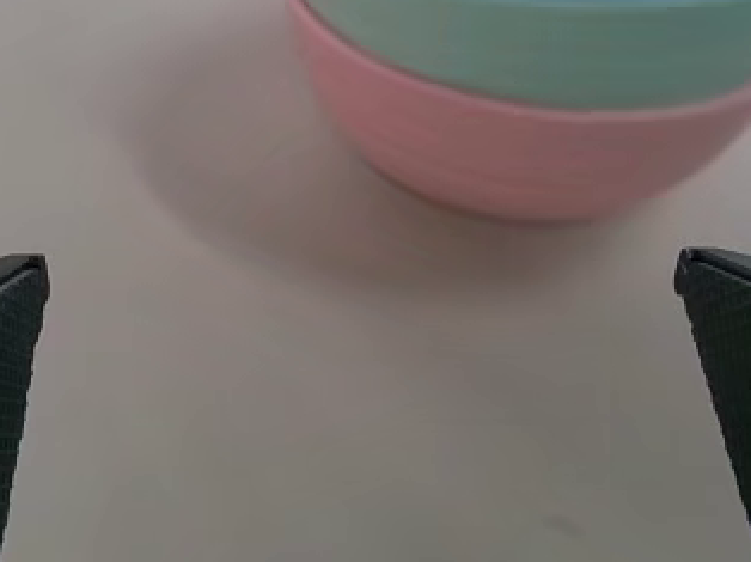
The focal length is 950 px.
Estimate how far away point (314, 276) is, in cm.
23.6
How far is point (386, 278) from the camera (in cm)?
23.5
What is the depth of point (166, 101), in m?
0.29
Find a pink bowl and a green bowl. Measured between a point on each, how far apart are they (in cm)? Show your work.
Pink bowl: pixel (539, 125), depth ≈ 19.9 cm
Green bowl: pixel (558, 20), depth ≈ 18.4 cm
Offset across the image ≈ 1.9 cm
Depth offset = 19.9 - 18.4 = 1.5 cm
Total distance = sqrt(offset across the image^2 + depth offset^2) = sqrt(1.9^2 + 1.5^2) = 2.4 cm
